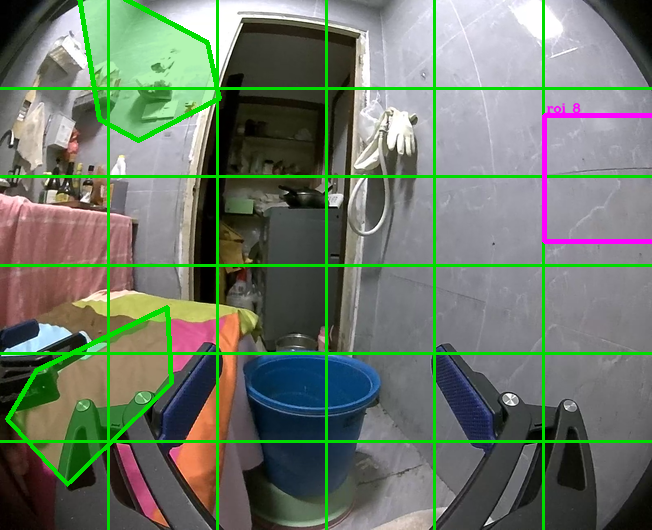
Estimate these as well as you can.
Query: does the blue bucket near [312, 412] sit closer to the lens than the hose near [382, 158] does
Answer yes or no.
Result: Yes.
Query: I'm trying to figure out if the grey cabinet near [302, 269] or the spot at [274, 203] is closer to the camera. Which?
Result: The grey cabinet near [302, 269].
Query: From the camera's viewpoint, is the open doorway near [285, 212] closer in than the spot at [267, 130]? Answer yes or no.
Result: Yes.
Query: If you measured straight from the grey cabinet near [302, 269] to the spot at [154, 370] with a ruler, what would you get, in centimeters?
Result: 116.9cm.
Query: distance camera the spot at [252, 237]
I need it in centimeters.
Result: 206.7cm.
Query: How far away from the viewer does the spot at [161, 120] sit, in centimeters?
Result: 78.0cm.
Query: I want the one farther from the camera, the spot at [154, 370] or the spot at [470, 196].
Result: The spot at [470, 196].
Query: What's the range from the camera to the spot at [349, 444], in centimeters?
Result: 38.7cm.
